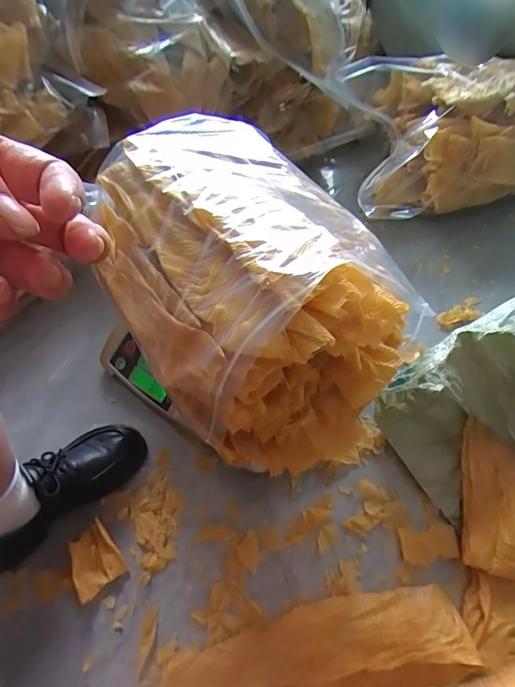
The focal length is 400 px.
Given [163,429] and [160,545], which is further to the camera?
[163,429]

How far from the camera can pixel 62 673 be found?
1.581ft

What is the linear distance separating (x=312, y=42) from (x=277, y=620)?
1.007 metres

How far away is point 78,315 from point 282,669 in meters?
0.615

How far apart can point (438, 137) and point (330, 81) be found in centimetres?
24.1

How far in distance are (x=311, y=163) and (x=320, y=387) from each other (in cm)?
63.6

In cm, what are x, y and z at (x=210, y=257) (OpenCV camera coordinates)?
(-4.6, -8.4, 38.8)

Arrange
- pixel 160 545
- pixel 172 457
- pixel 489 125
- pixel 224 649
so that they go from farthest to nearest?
pixel 489 125
pixel 172 457
pixel 160 545
pixel 224 649

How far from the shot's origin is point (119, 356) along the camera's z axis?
0.655m

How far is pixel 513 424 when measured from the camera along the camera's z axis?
51.9cm

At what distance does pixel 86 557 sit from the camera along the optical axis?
53.3cm

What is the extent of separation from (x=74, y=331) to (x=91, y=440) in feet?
0.733

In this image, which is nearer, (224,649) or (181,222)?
(181,222)

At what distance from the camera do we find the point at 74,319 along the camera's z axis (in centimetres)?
72.5

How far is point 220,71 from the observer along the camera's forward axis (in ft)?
2.230

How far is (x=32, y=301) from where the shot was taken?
740mm

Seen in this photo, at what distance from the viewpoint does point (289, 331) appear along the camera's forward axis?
346 millimetres

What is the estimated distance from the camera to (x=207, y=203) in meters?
0.407

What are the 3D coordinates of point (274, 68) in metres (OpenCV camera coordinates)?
(0.033, -0.544, 0.789)

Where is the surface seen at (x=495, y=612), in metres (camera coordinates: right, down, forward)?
(0.287, 0.324, 0.480)

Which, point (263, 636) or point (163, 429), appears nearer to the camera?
point (263, 636)

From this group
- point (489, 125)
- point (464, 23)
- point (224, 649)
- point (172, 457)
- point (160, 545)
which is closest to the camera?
point (224, 649)

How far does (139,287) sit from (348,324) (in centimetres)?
24.1
